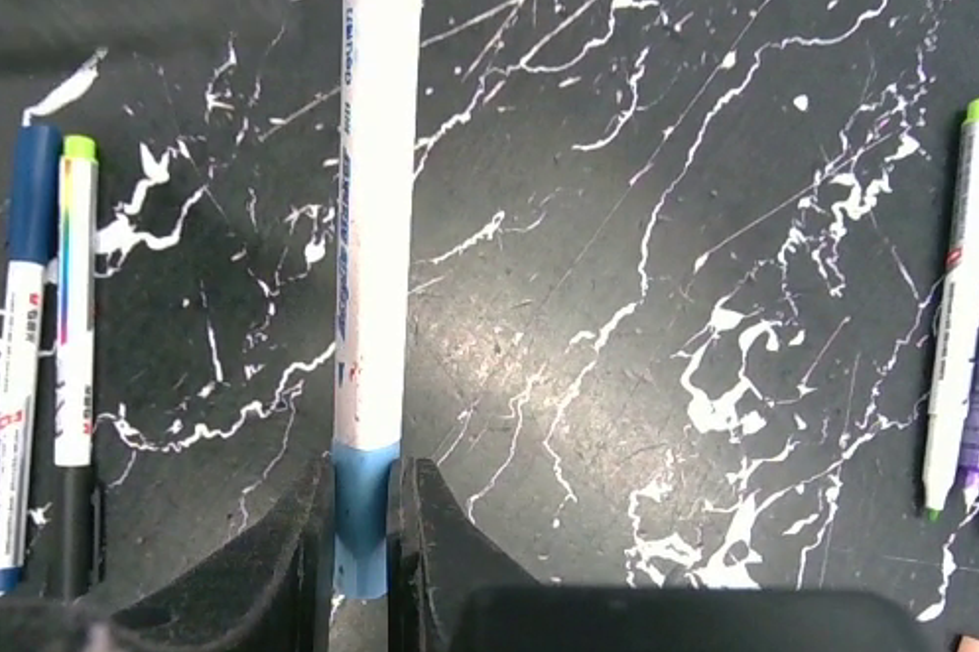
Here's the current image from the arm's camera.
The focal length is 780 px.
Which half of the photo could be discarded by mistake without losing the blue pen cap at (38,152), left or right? right
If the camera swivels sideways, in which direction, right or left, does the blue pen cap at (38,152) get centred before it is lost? left
